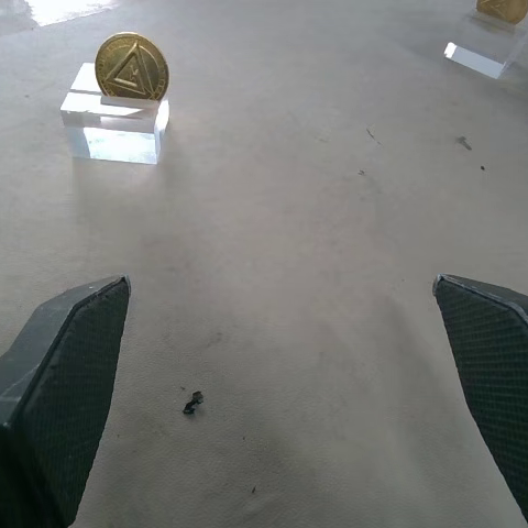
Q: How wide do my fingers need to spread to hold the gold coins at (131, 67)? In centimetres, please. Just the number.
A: 2.5
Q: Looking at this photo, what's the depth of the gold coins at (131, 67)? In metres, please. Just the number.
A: 0.146
